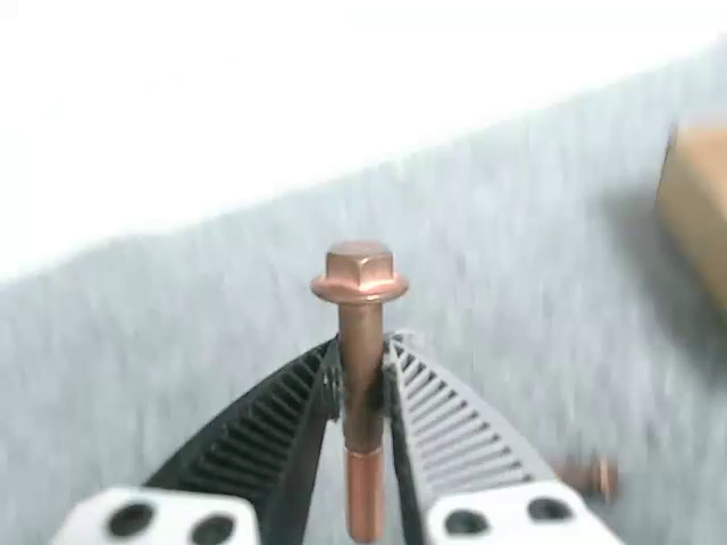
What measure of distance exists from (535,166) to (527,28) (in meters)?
0.14

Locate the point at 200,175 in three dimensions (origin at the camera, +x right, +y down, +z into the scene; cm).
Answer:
(-13.2, -8.0, 41.8)

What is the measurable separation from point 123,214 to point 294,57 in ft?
0.60

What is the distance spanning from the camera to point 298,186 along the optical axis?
39.8cm

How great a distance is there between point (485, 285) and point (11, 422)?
0.28 meters

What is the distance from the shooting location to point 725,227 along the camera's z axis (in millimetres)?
244

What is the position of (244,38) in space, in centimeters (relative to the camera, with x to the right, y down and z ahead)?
(-8.3, -16.5, 36.2)

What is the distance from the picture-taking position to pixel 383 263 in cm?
10.7

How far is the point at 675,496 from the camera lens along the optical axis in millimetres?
207

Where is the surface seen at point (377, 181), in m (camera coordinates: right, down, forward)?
(0.012, -0.069, 0.385)

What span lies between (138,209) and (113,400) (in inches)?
7.09

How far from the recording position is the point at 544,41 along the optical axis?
1.421 feet

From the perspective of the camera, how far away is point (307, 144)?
427 millimetres

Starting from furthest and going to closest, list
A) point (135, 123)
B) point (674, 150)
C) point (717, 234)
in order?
point (135, 123) → point (674, 150) → point (717, 234)

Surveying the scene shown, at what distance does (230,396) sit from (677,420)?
0.714 feet

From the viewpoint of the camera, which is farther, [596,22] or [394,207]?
[596,22]

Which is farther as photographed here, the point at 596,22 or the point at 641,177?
the point at 596,22

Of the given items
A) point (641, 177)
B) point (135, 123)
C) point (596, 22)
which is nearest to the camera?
point (641, 177)

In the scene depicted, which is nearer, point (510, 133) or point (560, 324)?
point (560, 324)

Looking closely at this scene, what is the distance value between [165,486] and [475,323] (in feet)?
0.74

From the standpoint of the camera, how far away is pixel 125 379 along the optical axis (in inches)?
11.88

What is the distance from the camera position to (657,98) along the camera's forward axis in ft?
1.27

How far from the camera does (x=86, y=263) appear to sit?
38.1cm
